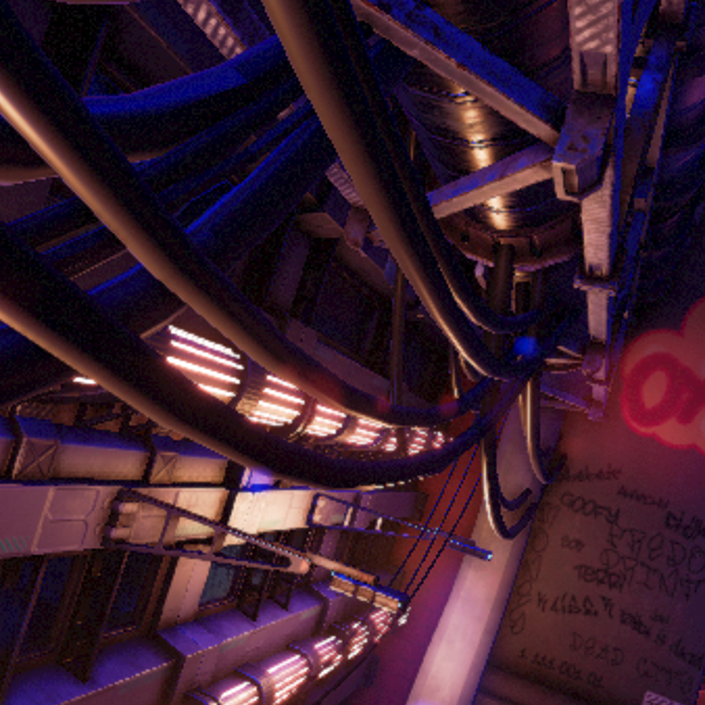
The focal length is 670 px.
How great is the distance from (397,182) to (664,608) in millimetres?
15162

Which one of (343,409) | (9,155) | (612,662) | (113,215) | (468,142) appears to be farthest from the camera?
(612,662)

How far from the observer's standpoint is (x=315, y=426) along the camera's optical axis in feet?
32.3

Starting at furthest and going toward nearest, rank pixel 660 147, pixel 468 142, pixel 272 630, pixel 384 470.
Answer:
pixel 272 630
pixel 660 147
pixel 468 142
pixel 384 470

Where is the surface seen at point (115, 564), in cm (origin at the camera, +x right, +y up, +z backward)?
(-290, -266, -838)

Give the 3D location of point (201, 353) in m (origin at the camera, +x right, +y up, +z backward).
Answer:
(-1.48, -0.04, -6.85)

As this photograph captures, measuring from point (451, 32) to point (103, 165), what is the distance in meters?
1.81

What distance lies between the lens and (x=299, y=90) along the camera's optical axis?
7.77 ft

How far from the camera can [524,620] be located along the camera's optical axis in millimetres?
14981

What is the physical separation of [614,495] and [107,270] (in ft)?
41.4

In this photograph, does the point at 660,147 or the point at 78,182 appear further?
the point at 660,147

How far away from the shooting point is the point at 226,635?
396 inches

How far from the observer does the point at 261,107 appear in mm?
2223

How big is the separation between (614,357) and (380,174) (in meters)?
11.5

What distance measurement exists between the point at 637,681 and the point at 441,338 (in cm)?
917

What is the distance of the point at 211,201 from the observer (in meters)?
8.51

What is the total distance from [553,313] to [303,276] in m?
4.20

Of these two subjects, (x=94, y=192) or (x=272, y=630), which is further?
(x=272, y=630)

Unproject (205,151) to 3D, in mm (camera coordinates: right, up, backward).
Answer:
(-410, 566, -2011)

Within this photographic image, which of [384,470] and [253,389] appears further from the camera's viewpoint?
[253,389]

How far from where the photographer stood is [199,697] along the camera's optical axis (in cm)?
881

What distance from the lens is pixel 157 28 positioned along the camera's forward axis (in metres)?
6.21

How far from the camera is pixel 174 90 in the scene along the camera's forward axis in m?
2.33
